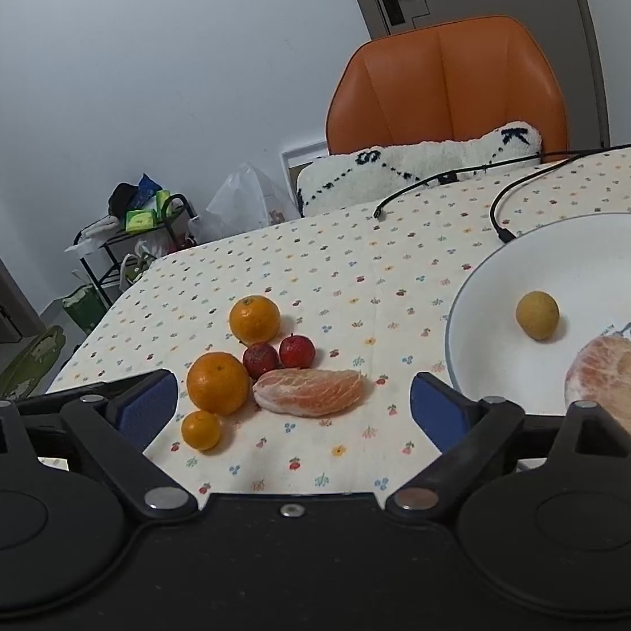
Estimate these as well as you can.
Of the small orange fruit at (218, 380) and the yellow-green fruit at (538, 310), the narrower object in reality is the yellow-green fruit.
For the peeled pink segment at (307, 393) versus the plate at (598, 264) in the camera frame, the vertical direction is down.
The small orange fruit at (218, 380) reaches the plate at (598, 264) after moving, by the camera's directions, 24.2 cm right, 7.2 cm up and 3.4 cm back.
